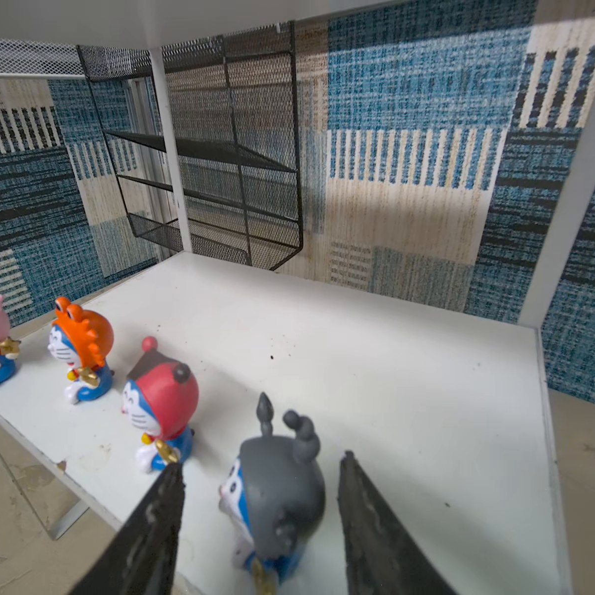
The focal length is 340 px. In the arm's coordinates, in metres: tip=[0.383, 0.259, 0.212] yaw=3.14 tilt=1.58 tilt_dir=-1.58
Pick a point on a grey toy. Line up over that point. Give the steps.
Grey toy: at (272, 492)
Where the gripper would land: (258, 484)
Gap right in the image ≈ 0.004 m
Gap up in the image ≈ -0.007 m
Image right, in the arm's axes = (cos(yaw), sin(yaw)) = (cos(3.14), sin(3.14)) = (-1.000, 0.002)
Image up, in the arm's axes = (-sin(yaw), cos(yaw)) = (-0.002, -1.000)
Move = gap right × image right + gap up × image up = 0.004 × (-1.000, 0.002) + (-0.007) × (-0.002, -1.000) = (-0.004, 0.007) m
Target = tip + move = (0.383, 0.259) + (-0.004, 0.007) = (0.379, 0.266) m
Length of the move = √((-0.004)² + 0.007²) = 0.008 m
Lined up before moving (within 0.02 m)? 0.008 < 0.02, so yes
